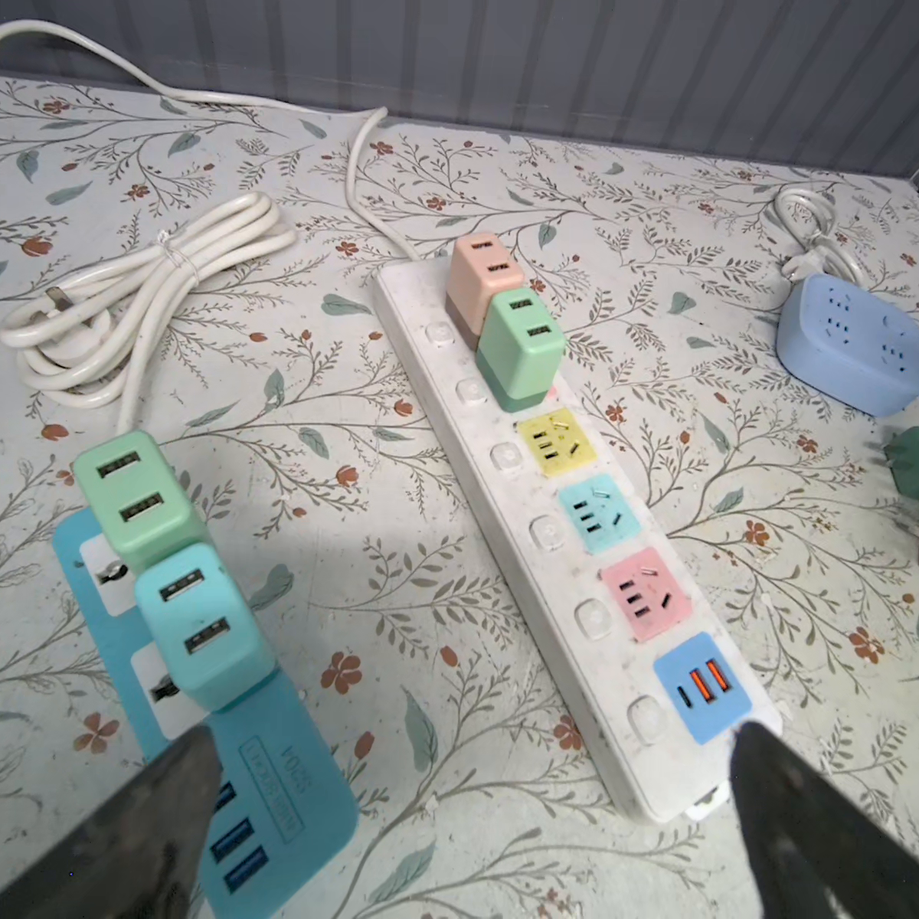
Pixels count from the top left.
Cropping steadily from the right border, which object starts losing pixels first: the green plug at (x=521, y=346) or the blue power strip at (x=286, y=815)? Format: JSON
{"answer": "the green plug"}
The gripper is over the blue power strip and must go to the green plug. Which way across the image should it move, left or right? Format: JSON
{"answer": "right"}
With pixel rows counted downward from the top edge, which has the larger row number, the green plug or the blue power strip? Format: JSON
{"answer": "the blue power strip"}
